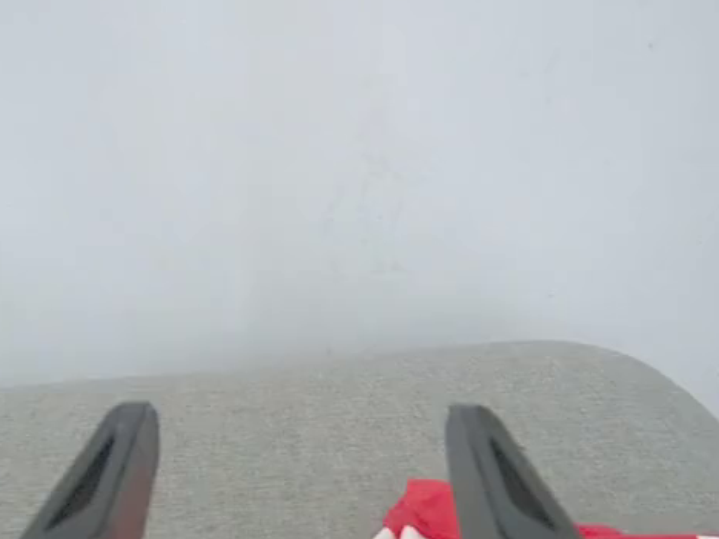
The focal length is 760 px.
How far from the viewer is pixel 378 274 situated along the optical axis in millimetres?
539

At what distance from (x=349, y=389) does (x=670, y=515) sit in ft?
0.534

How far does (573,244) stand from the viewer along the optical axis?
1.852 feet

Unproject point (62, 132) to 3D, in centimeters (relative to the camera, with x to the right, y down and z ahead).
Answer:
(-17.7, -8.0, 45.7)

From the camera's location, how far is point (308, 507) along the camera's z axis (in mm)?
311

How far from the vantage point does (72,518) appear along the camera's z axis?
82 mm

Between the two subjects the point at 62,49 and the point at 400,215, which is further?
the point at 400,215

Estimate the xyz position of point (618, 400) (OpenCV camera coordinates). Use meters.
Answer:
(0.135, 0.069, 0.402)

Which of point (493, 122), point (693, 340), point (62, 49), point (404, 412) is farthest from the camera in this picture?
point (693, 340)

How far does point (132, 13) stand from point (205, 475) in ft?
0.868

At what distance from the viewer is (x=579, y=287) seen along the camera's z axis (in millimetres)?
580

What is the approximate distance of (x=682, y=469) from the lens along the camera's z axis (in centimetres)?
35.5

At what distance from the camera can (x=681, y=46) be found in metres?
0.520

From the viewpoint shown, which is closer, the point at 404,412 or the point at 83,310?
the point at 404,412

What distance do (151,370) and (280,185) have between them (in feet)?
0.533

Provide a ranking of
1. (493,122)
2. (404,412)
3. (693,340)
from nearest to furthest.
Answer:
1. (404,412)
2. (493,122)
3. (693,340)

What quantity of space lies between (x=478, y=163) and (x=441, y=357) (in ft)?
0.503

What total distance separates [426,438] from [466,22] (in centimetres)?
26.0

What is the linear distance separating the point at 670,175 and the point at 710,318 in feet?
0.447

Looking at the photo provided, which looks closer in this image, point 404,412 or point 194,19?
point 404,412

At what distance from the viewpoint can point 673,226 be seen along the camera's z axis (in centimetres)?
57.6

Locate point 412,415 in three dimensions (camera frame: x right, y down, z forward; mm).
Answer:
(26, 73, 375)

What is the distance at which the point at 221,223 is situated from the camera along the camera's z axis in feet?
1.644
